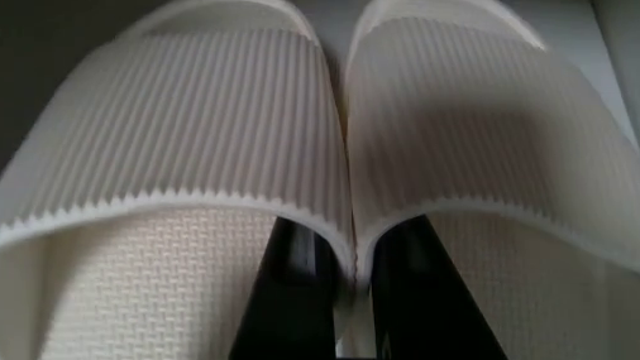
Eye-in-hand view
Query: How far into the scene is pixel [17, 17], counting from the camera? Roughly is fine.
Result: Roughly 20 cm
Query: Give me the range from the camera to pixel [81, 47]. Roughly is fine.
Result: Roughly 20 cm
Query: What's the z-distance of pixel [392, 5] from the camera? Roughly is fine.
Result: Roughly 16 cm
